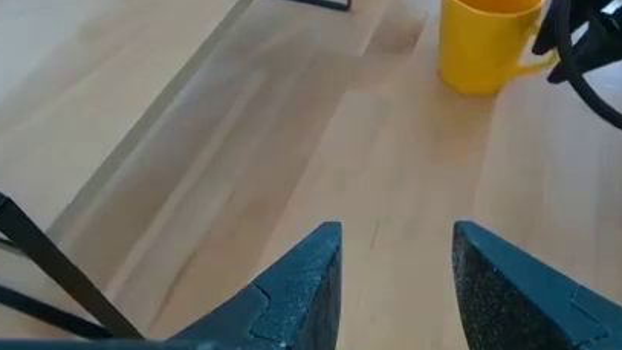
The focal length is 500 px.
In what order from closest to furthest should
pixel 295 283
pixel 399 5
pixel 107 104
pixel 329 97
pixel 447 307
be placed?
pixel 295 283
pixel 107 104
pixel 447 307
pixel 329 97
pixel 399 5

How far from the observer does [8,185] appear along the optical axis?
241 mm

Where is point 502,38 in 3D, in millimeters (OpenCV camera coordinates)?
(163, -116, 406)

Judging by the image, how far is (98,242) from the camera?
39.3 centimetres

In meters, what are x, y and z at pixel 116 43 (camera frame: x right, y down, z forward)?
(-0.115, -0.079, 0.300)

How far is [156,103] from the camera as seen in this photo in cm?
27.1

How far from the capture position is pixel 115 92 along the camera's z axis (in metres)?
0.28

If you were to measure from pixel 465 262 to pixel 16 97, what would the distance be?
0.27m

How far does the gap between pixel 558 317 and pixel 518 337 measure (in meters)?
0.01

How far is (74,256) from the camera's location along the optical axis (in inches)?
15.24

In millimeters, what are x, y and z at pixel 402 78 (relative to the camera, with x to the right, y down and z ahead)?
(91, -96, 482)

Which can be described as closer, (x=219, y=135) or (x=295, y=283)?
(x=295, y=283)

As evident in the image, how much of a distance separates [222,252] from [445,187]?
0.18 meters

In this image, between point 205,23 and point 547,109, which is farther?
point 547,109

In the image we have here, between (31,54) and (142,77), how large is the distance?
0.242ft

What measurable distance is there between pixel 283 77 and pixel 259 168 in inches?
4.52

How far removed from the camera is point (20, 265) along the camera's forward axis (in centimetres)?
38.6

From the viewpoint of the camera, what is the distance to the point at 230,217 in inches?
15.67

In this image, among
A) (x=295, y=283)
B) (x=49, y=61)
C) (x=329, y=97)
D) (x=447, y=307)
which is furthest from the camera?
(x=329, y=97)

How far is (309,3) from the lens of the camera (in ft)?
1.84

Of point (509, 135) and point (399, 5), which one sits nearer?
point (509, 135)

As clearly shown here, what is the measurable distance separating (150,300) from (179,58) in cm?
17.5

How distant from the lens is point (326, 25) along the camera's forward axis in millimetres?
538
